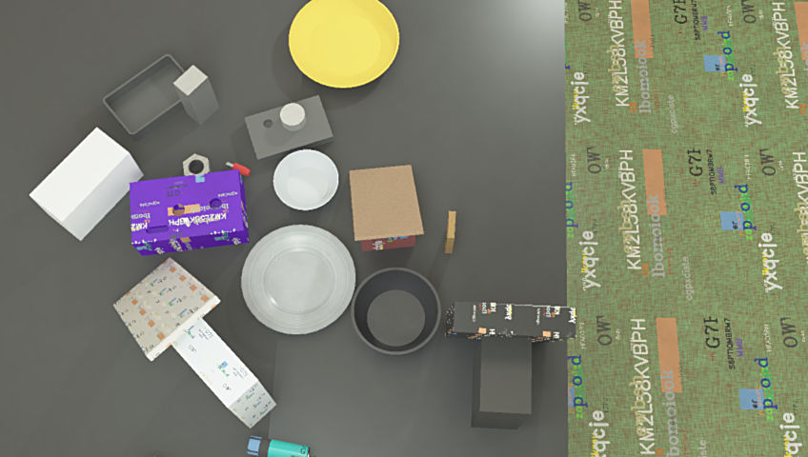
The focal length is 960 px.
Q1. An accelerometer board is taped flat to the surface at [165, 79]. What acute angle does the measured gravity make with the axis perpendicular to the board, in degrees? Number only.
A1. 0

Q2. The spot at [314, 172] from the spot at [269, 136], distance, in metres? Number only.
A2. 0.077

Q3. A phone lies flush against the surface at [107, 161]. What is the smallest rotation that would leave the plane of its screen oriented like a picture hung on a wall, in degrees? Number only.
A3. 90

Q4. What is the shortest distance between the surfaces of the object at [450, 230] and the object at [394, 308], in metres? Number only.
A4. 0.053

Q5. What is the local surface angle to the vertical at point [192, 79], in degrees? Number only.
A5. 90

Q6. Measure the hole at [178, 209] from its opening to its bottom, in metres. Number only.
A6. 0.012

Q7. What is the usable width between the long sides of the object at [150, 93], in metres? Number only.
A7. 0.064

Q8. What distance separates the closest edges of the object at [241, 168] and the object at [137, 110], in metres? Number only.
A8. 0.102

